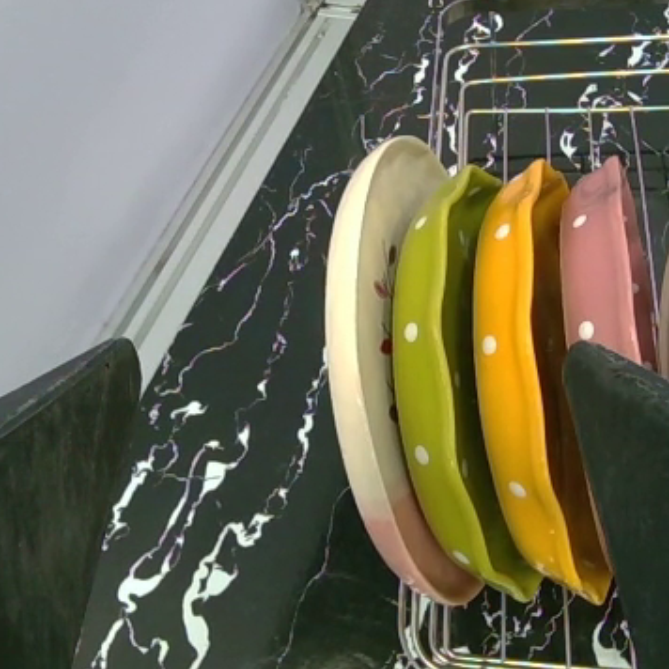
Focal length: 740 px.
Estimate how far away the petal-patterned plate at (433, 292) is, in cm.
28.4
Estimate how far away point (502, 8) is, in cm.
63.1
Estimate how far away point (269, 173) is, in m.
0.576
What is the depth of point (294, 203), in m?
0.555
